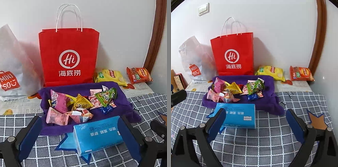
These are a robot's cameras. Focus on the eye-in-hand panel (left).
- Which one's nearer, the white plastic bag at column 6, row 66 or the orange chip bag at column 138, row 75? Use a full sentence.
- Of the white plastic bag at column 6, row 66 and the orange chip bag at column 138, row 75, nearest the camera position is the white plastic bag.
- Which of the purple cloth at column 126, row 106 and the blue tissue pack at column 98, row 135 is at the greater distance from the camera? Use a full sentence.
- Given the purple cloth at column 126, row 106 and the blue tissue pack at column 98, row 135, the farther one from the lens is the purple cloth.
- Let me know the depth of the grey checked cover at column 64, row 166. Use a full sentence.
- The camera's distance to the grey checked cover at column 64, row 166 comes out to 22.1 cm.
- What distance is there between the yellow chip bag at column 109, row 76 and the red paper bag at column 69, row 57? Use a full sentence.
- Between the yellow chip bag at column 109, row 76 and the red paper bag at column 69, row 57, the distance is 25.2 cm.
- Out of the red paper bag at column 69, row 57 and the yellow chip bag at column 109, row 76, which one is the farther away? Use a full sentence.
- In terms of distance to the camera, between the red paper bag at column 69, row 57 and the yellow chip bag at column 109, row 76 the larger belongs to the yellow chip bag.
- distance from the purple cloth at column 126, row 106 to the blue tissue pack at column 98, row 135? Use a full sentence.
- Measured in 3D, the distance from the purple cloth at column 126, row 106 to the blue tissue pack at column 98, row 135 is 19.2 cm.
